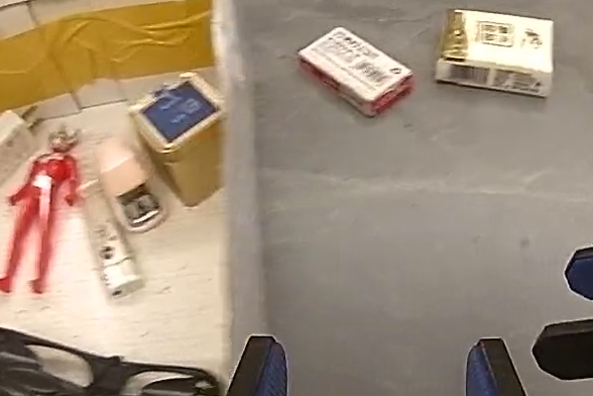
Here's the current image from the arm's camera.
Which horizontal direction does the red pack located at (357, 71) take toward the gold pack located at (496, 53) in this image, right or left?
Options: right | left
right
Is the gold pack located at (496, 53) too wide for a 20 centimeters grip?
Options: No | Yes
No
